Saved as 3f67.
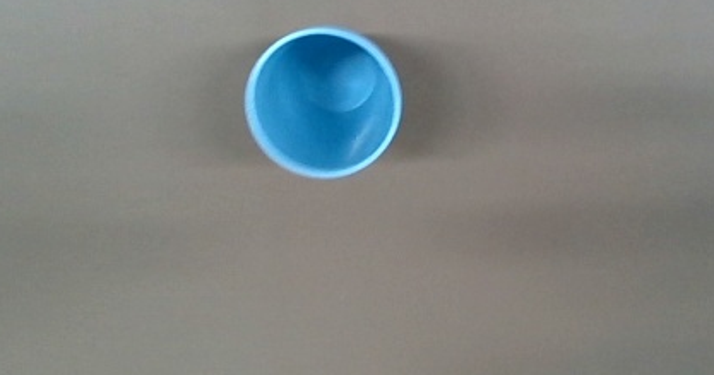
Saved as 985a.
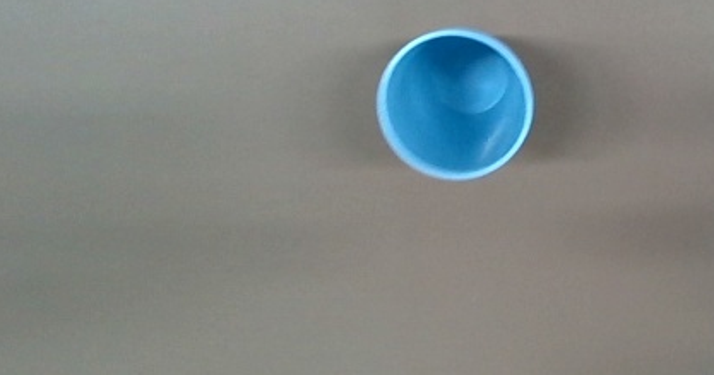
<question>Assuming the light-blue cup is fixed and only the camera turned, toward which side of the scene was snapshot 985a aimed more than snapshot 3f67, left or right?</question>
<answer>Left.</answer>
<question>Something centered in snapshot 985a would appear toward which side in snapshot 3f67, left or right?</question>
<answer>Left.</answer>
